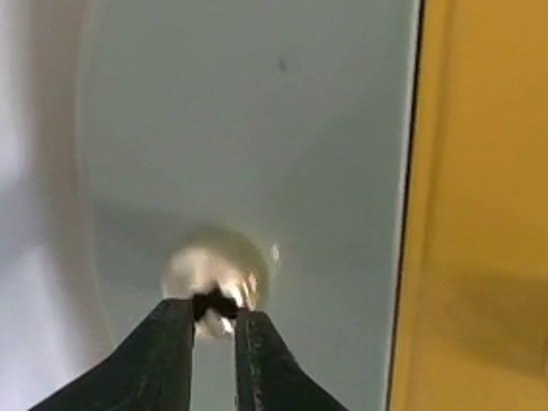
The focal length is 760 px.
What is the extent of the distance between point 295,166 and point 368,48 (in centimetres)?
2.7

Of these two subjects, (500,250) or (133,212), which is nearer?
(500,250)

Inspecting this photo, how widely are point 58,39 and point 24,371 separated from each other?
88 millimetres

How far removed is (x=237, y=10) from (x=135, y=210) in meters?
0.05

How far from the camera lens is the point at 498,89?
127 millimetres

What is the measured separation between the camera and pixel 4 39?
174 millimetres

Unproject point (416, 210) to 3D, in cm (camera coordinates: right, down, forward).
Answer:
(2.6, 0.1, 14.2)

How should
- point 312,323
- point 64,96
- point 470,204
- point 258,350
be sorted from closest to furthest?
point 258,350
point 470,204
point 312,323
point 64,96

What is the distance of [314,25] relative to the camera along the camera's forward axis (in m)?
0.14

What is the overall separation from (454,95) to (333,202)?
3.2 centimetres

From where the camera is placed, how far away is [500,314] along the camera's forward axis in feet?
0.47

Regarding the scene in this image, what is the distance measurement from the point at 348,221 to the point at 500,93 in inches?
1.49

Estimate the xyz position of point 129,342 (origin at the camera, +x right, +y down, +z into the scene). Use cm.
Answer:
(-2.2, 2.1, 11.6)

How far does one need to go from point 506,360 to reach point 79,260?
0.12 m

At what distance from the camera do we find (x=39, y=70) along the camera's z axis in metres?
0.19

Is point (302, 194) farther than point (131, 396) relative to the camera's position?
Yes

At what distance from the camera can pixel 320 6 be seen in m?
0.13

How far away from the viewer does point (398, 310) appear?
153mm

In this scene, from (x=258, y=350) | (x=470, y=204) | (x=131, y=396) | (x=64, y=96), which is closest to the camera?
(x=131, y=396)

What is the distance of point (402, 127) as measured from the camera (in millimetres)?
137

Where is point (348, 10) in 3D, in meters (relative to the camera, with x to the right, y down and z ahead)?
(0.013, -0.034, 0.132)

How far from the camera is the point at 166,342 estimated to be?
11.8cm

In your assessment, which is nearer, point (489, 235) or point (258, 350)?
point (258, 350)
